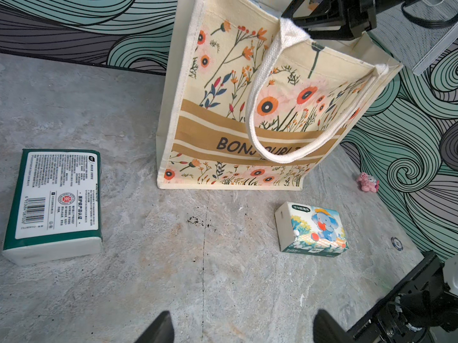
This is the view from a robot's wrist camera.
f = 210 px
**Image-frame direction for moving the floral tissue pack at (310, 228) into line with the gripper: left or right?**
left

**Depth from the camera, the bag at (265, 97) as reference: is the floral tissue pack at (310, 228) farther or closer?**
farther

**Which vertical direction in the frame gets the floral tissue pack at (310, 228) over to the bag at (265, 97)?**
up

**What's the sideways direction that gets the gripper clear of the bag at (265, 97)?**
left

